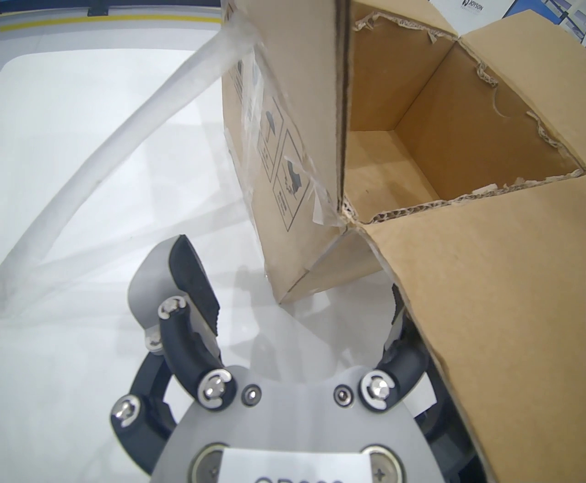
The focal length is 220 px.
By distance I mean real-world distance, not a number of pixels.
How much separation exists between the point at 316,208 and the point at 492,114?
0.335 meters

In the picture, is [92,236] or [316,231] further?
[92,236]

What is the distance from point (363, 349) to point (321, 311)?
0.057m

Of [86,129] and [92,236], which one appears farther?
[86,129]

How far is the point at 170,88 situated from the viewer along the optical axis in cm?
12.1

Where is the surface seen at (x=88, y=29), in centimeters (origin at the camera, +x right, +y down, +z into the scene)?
(-138.0, -139.6, 124.6)

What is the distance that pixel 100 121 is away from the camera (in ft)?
0.851

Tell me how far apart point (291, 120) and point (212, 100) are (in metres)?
0.304

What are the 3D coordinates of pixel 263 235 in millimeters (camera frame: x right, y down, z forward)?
(-33, -7, 213)

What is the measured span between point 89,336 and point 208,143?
248mm

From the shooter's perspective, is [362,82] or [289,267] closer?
[289,267]

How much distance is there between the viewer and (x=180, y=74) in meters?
0.120

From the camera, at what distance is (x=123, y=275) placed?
19.8cm

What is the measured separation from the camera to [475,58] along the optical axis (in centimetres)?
26.4

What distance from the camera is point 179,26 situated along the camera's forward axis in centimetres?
145.4

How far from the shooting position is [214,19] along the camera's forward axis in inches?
62.63

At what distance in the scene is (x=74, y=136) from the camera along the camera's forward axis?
0.796ft

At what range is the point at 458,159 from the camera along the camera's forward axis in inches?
12.51

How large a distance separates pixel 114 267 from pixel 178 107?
0.162 metres

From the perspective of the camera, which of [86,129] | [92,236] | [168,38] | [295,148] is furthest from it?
[168,38]

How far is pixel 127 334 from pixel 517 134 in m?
0.477

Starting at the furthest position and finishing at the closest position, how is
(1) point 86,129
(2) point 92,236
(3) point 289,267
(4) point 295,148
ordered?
(1) point 86,129 > (2) point 92,236 > (3) point 289,267 > (4) point 295,148

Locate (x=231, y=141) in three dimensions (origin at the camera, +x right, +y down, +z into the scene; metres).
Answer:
(-0.079, -0.121, 0.259)
